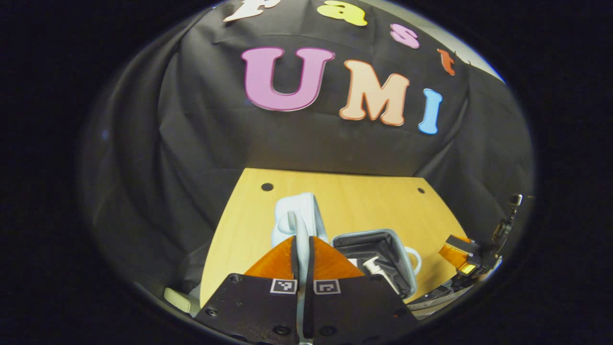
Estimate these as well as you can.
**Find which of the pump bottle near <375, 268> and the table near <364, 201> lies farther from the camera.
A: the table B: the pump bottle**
A

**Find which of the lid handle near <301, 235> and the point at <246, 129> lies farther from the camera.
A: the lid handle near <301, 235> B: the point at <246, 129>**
B

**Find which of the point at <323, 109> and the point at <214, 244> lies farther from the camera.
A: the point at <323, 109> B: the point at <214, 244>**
A

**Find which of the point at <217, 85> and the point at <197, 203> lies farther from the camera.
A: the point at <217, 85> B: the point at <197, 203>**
B

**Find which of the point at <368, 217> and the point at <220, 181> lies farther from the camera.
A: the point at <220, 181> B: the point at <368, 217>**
A

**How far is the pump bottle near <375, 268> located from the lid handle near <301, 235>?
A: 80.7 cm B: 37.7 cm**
B

